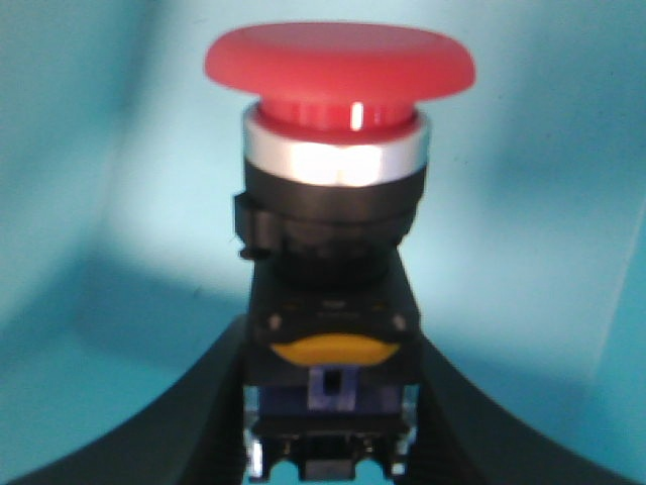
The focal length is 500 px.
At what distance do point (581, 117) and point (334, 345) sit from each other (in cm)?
17.6

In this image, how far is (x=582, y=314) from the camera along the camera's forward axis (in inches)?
8.33

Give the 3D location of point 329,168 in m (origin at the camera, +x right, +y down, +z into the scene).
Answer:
(0.001, -0.010, 0.076)

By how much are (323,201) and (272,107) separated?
17 millimetres

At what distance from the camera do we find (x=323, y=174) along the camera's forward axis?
76mm

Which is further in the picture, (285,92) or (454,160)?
(454,160)

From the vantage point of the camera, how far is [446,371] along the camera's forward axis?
0.287ft

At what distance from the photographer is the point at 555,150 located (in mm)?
209

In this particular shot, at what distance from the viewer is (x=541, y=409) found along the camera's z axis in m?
0.218

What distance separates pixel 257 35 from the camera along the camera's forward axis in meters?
0.079

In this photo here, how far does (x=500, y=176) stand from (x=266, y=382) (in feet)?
0.520

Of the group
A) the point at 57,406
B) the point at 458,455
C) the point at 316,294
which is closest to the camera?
the point at 458,455

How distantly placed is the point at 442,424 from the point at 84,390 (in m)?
0.163

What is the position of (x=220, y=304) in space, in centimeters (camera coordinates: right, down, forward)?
(-4.4, 3.3, 22.2)

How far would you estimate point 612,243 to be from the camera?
0.207m

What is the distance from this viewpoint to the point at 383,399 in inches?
3.61

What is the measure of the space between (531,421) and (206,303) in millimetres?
151

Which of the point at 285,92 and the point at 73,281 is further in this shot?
the point at 73,281

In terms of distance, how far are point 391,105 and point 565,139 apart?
0.531ft

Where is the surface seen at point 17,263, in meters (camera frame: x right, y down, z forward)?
(-0.106, 0.011, 0.176)

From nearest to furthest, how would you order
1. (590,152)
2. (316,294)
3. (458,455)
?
(458,455)
(316,294)
(590,152)

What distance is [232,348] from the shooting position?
0.094 metres
